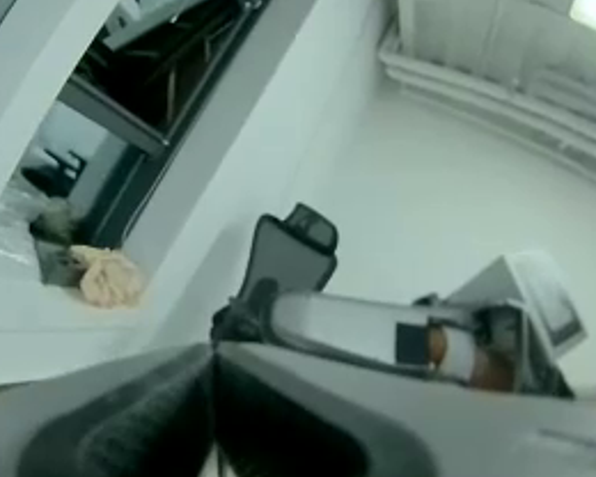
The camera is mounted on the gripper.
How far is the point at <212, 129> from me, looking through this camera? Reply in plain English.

The camera's distance to the point at <212, 129> comes out to 4.1 ft.

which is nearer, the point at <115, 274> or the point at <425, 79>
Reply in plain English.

Between the point at <115, 274> and the point at <425, 79>, the one that comes first in depth is the point at <115, 274>.

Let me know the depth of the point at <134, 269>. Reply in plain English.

The point at <134, 269> appears at a camera distance of 3.8 ft.

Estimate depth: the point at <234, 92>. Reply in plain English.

The range from the camera to the point at <234, 92> is 4.1 ft.

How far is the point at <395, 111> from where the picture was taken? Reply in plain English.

The distance between the lens and the point at <395, 111> is 8.2 ft.

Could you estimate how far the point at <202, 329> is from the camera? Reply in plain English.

The picture puts the point at <202, 329> at a depth of 6.4 ft.

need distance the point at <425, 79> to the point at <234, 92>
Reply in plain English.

Measured point to point, the point at <425, 79> and the point at <234, 92> are 5.0 ft apart.

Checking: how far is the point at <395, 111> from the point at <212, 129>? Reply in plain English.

The direct distance between the point at <395, 111> and the point at <212, 129> works out to 5.7 ft.

